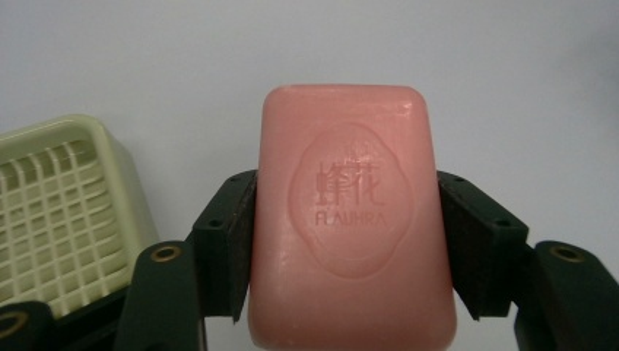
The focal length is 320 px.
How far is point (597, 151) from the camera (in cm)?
23.5
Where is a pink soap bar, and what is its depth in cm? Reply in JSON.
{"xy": [351, 285], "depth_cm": 7.0}
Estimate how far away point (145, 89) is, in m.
0.231
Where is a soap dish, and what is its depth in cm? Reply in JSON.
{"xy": [78, 228], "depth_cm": 16.6}
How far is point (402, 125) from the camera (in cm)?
8.3
